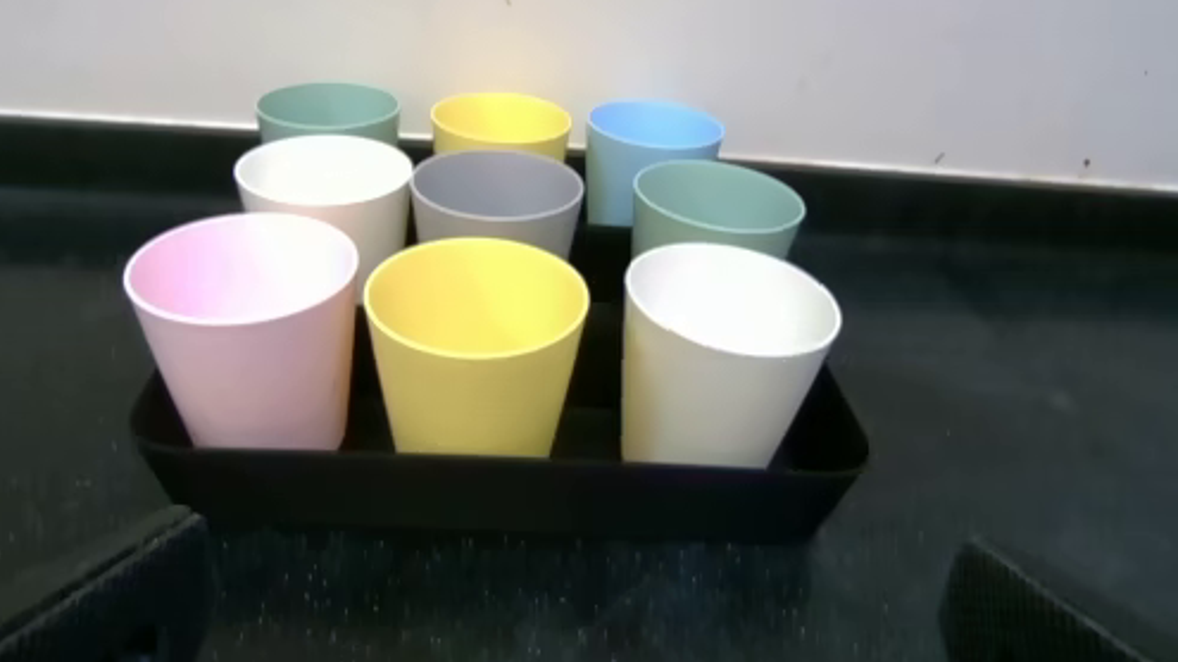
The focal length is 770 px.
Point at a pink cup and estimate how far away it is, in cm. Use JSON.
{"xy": [239, 282], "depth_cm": 29.5}
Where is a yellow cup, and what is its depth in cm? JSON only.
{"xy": [477, 303], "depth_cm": 31.3}
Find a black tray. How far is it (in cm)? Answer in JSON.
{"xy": [579, 494], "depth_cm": 28.3}
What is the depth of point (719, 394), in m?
0.264
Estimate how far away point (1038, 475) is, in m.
0.361
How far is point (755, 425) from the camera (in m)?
0.273
